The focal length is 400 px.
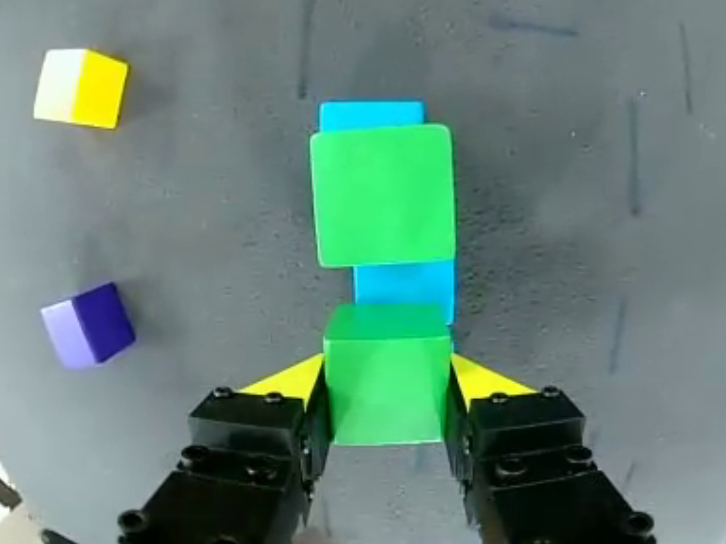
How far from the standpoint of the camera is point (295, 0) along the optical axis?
0.125 meters

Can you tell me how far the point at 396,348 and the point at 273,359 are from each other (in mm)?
86

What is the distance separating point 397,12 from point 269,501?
0.493 feet

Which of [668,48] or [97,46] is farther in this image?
[97,46]

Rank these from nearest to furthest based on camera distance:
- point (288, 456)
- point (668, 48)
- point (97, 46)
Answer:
point (288, 456)
point (668, 48)
point (97, 46)

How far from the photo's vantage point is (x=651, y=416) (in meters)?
0.148

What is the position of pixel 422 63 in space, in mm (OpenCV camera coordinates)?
(20, -73, 126)

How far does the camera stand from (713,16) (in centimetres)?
9.9

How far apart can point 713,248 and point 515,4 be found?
0.136m

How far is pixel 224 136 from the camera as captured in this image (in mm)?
141

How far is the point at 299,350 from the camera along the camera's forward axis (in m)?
0.157

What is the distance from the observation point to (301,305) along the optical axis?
0.500 ft

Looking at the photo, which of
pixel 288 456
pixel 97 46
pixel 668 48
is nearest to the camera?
pixel 288 456

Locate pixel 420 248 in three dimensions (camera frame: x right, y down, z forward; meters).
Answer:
(0.012, -0.005, 0.085)

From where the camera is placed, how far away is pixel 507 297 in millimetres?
142

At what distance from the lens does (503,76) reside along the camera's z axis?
4.86 inches

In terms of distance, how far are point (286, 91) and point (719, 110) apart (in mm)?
185

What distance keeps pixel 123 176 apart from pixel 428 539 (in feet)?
0.756

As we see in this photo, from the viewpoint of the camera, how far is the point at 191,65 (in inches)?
5.34

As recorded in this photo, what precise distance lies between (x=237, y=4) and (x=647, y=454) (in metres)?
0.285

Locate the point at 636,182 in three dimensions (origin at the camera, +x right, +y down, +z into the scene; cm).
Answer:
(10.5, -3.2, 12.5)

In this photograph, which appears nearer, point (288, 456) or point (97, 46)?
point (288, 456)
